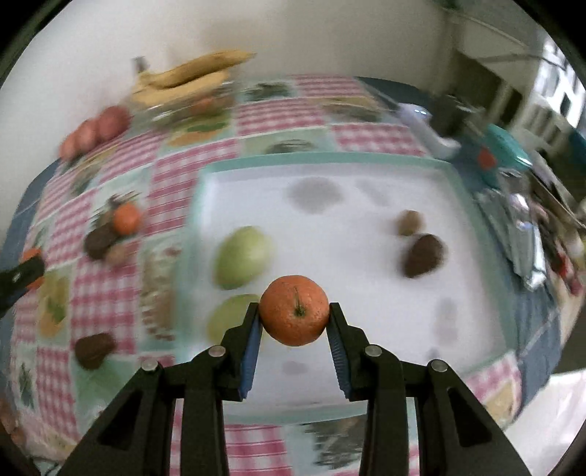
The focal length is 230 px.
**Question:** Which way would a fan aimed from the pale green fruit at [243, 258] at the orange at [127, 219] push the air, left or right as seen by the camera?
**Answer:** Left

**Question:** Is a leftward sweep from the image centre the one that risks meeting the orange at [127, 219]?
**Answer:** Yes

